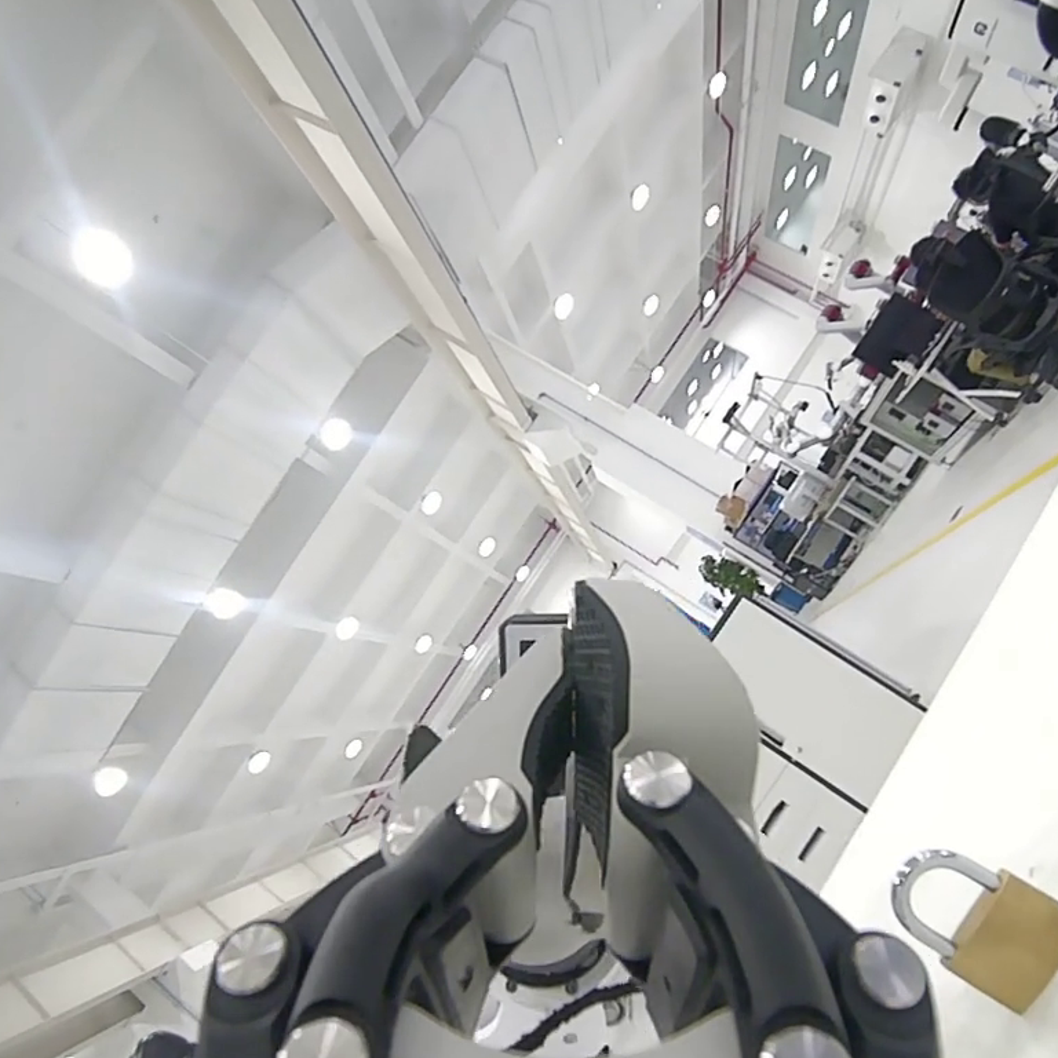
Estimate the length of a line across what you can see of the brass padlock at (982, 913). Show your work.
True size ≈ 4.3 cm
Opposite edges: (948, 969), (1007, 873)
Size in the image = √((1007 − 948)² + (969 − 873)²) = 113 px
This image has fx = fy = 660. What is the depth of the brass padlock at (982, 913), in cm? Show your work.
Depth = focal length × true size ÷ size in the image = 660 × 4.3 ÷ 113 = 25.1 cm
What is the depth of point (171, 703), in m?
4.07
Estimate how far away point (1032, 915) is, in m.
0.24
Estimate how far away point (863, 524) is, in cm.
598.9
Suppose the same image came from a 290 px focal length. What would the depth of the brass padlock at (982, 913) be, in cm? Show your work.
Depth = focal length × true size ÷ size in the image = 290 × 4.3 ÷ 113 = 11.0 cm
